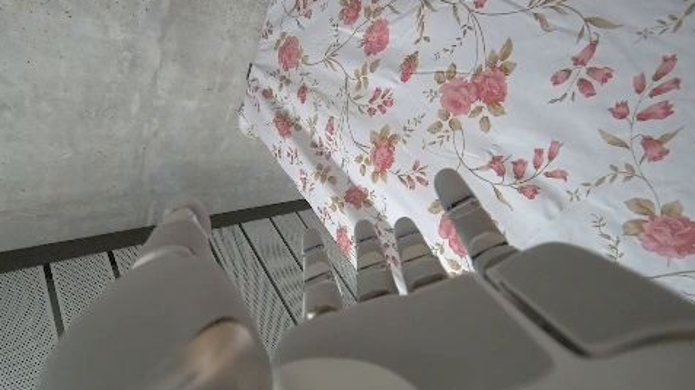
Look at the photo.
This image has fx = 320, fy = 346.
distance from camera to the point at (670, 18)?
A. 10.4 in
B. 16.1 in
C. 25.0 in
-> B
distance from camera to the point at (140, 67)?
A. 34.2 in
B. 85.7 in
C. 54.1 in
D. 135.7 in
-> A
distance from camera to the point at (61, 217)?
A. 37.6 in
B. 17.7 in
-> A
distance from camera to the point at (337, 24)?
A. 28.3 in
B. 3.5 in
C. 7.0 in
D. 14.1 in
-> A
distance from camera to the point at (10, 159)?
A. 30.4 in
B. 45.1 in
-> A
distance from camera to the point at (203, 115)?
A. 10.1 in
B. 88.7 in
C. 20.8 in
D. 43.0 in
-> D
